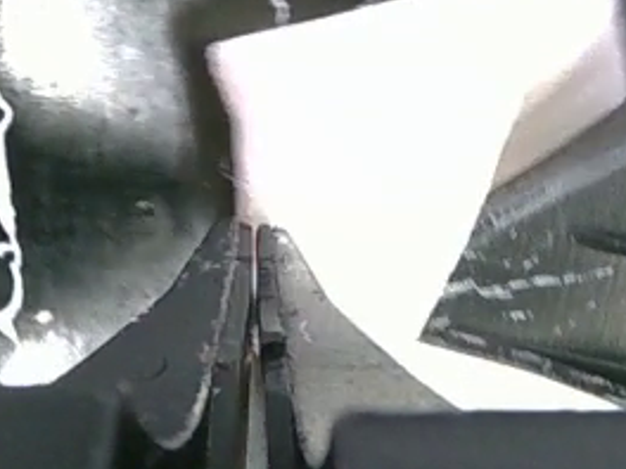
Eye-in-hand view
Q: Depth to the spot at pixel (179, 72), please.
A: Approximately 15.9cm.
